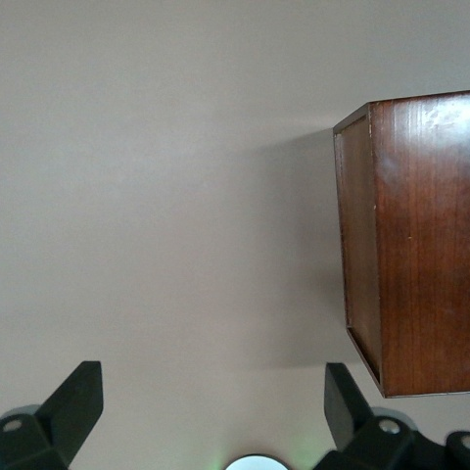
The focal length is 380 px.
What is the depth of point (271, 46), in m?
0.597
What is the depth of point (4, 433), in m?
0.100
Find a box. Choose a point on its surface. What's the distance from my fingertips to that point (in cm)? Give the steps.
Where the fingertips would meet: at (213, 382), depth: about 16.4 cm
Box: at (458, 235), depth: about 41.7 cm
Ahead = object depth - fingertip depth = 41.7 - 16.4 = 25.3 cm
Right of the fingertips: about 25.5 cm
Down from the fingertips: about -6.6 cm
Distance = sqrt(ahead^2 + right^2 + down^2) = sqrt(25.3^2 + 25.5^2 + (-6.6)^2) = 36.5 cm
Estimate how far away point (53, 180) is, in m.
0.654
